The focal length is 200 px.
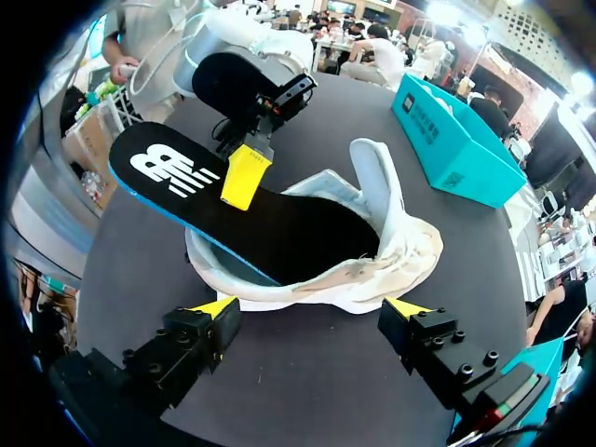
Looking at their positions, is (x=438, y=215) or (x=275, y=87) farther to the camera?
(x=438, y=215)

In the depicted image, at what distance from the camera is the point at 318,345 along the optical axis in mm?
190

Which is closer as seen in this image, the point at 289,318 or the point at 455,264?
the point at 289,318

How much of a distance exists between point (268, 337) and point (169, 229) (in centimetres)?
19.8

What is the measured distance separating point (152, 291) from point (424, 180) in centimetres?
50.5

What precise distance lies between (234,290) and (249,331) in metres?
0.090

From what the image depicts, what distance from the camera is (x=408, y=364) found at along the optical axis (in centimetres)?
6.7

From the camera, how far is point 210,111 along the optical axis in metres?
0.374

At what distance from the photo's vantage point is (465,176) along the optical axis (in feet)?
0.976

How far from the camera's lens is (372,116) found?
0.447 m

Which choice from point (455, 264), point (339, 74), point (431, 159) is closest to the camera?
point (455, 264)

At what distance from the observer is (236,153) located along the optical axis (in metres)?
0.121

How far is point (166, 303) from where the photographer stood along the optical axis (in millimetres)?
179

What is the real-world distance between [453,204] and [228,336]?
1.443 feet

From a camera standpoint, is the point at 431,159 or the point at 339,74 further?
the point at 339,74

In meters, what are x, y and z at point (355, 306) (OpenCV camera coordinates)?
(0.045, 0.081, 0.191)

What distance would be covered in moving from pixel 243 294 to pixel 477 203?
1.742 feet

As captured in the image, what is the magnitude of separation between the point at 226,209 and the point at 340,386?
0.711 ft

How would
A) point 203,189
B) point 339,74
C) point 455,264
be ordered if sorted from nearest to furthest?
point 203,189
point 455,264
point 339,74

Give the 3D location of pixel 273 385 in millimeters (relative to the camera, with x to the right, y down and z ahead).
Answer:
(-42, 169, 160)

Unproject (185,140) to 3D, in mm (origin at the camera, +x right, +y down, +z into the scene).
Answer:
(-84, -59, 101)

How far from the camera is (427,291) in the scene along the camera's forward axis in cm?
23.7

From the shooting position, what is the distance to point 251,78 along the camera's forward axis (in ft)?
0.428
